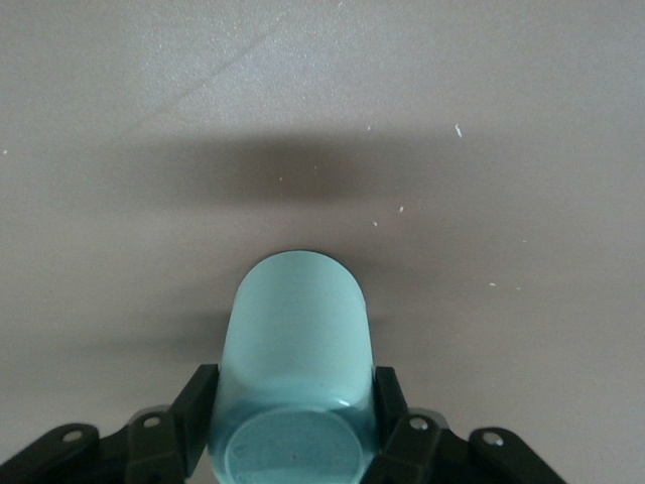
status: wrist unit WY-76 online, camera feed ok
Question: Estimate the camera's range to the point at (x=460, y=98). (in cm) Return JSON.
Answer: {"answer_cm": 16.9}

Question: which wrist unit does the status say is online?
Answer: WY-76

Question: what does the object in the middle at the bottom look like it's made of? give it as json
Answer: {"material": "plastic"}

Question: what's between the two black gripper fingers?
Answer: a pale teal cup-like object

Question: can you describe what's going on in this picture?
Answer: a black two-fingered gripper has a pale teal, cup-like object between its fingers. behind it is a plain grayish surface with soft shadows and a few tiny white specks scattered around.

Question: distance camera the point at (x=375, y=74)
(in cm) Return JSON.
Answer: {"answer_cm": 16.4}

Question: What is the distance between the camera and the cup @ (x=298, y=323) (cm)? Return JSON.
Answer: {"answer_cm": 14.3}

